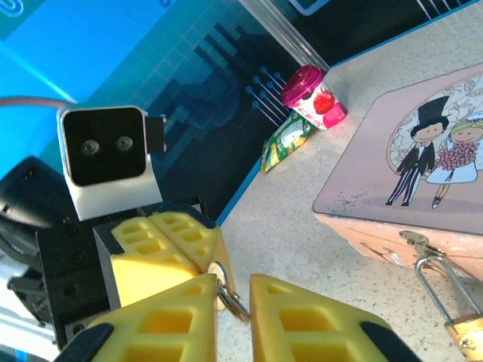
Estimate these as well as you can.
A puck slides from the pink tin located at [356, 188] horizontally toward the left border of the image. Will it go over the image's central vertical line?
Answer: yes
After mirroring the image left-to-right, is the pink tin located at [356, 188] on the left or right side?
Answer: left
